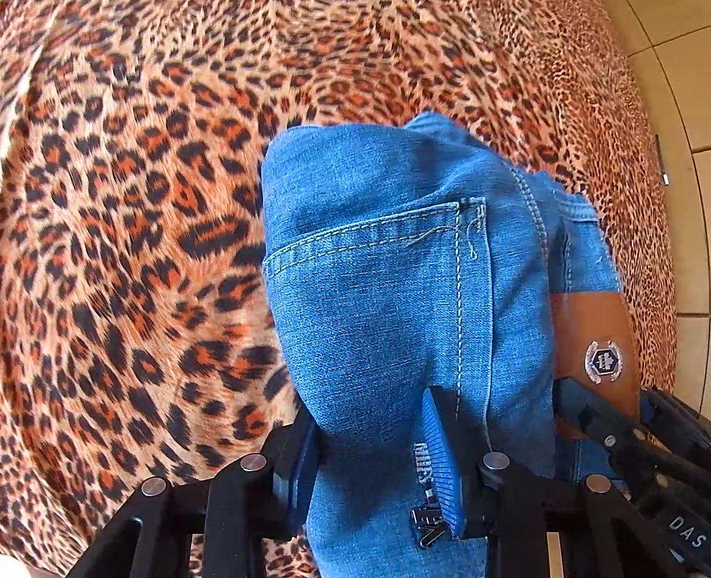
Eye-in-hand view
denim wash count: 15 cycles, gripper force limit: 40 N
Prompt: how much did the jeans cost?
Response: Can't tell the price of the jeans from the photo.

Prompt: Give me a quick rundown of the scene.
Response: A folded piece of blue denim lies on a leopard-print cover, with a black gripper reaching in from the bottom edge. A second black gripper is partly in view at the lower right, near a brown patch with a metallic emblem. Tan floor tiles show along the right side.

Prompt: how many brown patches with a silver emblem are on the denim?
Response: There is one brown patch with a silver emblem.

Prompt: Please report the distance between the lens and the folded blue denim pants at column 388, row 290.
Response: 0.110 m

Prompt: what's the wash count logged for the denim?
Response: 15 cycles

